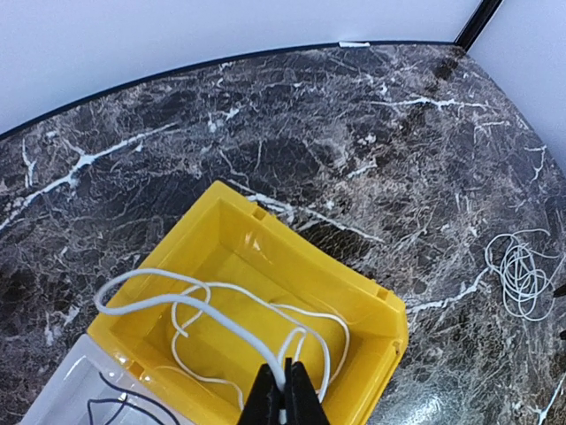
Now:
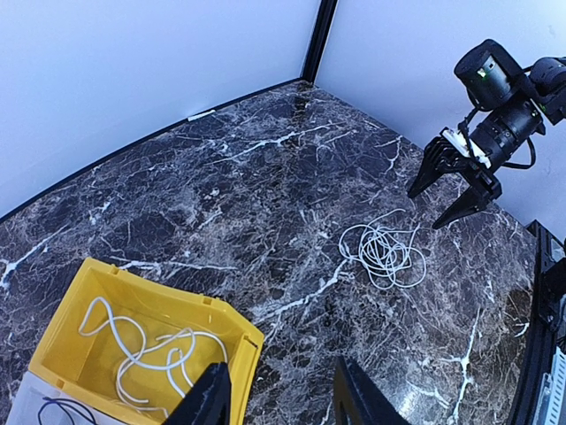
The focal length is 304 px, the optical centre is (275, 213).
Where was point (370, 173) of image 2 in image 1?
[519, 176]
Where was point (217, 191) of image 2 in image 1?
[373, 138]
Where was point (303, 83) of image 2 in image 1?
[461, 50]
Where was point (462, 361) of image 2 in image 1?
[541, 414]
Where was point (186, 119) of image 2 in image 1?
[337, 44]
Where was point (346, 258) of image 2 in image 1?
[488, 266]
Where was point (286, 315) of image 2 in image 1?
[423, 316]
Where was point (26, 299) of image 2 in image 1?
[98, 208]
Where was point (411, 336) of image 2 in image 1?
[516, 375]
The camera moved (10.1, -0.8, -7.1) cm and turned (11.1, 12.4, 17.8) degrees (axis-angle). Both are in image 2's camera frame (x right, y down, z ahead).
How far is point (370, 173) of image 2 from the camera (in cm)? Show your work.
Match in image 1: (519, 176)
Lens distortion: too large to triangulate
Depth by eye ≈ 52.7 cm
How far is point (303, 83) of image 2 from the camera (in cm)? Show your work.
Match in image 1: (461, 50)
Lens distortion: too large to triangulate
Depth by eye ≈ 72.7 cm
